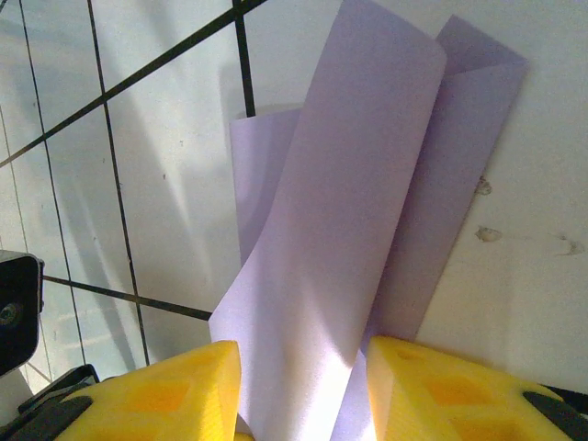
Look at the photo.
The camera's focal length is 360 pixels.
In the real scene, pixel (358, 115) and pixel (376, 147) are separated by 0.8 cm, point to point.
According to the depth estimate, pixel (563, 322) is 6.6 cm from the camera.
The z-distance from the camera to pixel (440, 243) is 7.9 cm.
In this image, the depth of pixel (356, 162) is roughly 8.1 cm.
